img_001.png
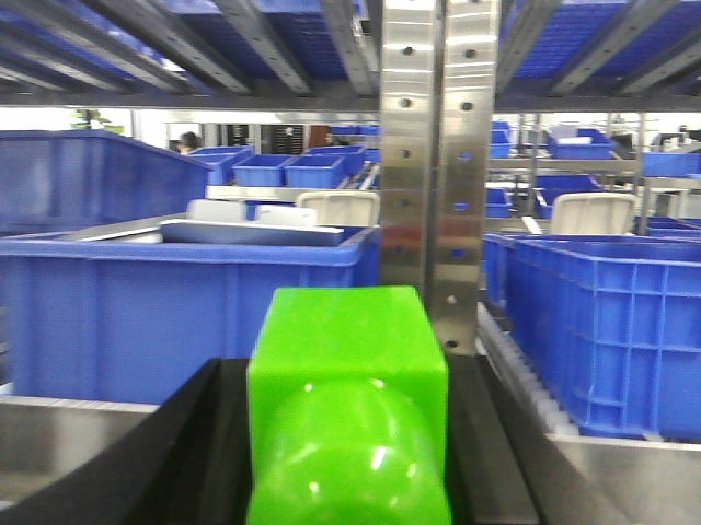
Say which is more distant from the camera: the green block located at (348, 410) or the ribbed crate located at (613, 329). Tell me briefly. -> My answer is the ribbed crate.
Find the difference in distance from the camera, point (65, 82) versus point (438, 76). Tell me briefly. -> by 65.3 cm
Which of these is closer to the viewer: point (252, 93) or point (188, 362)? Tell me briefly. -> Going with point (188, 362).
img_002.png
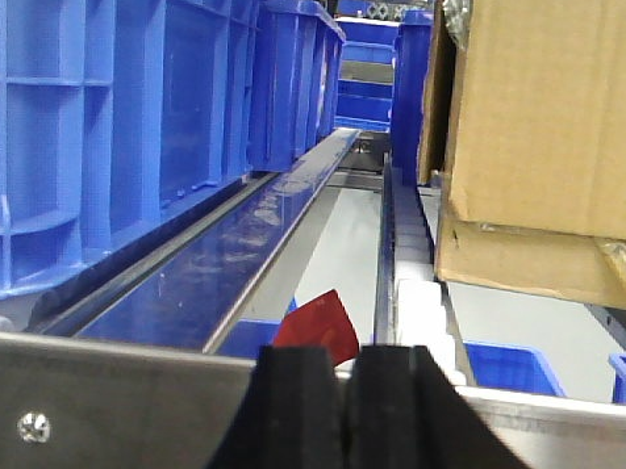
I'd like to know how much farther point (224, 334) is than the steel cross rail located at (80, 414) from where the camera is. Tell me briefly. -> Close to 5.9 cm.
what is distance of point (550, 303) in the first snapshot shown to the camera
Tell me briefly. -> About 60.3 cm from the camera.
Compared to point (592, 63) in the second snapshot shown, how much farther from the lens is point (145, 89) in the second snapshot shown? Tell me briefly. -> Roughly 4.7 cm farther from the camera.
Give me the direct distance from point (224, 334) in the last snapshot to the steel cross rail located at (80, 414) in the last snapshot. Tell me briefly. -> Around 7.0 cm.
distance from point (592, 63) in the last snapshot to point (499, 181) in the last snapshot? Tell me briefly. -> About 6.9 cm apart.
